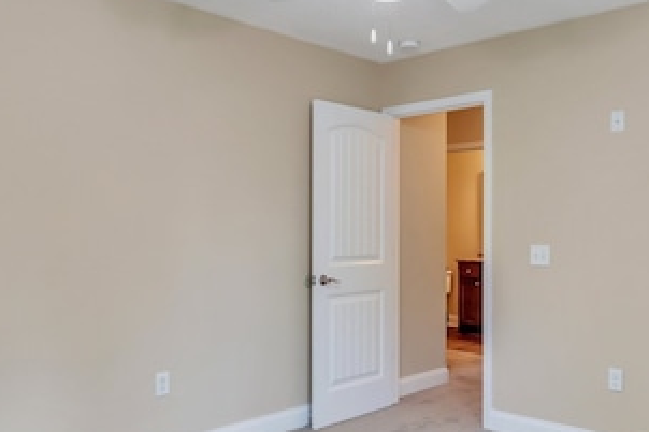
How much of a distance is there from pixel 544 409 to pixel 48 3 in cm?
329

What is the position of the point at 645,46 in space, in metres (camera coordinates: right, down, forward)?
(1.66, -0.87, 3.14)

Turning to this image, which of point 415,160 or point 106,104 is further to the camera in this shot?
point 415,160

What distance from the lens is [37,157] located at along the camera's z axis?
9.29ft

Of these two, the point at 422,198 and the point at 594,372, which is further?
the point at 422,198

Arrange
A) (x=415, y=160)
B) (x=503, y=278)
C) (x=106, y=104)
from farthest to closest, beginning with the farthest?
(x=415, y=160)
(x=503, y=278)
(x=106, y=104)

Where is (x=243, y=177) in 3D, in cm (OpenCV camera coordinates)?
(-45, -22, 362)

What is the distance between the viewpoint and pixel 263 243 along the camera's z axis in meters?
3.71

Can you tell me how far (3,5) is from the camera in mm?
2750

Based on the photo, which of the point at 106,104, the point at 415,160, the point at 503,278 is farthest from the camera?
the point at 415,160

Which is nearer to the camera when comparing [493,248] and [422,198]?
[493,248]

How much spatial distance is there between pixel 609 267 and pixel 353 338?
163 cm

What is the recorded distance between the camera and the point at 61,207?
2893 mm

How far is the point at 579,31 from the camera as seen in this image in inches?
133

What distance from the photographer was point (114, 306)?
3.07 m

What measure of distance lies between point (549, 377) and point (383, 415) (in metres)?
1.11

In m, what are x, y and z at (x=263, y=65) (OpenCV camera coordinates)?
(-0.35, -0.88, 3.72)

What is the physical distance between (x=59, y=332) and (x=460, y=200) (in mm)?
5263

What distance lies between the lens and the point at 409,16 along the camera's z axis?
3.42 m

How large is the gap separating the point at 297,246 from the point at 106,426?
1487 mm

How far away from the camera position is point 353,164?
4.08 m

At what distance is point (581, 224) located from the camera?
337 cm

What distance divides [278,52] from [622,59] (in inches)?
76.1
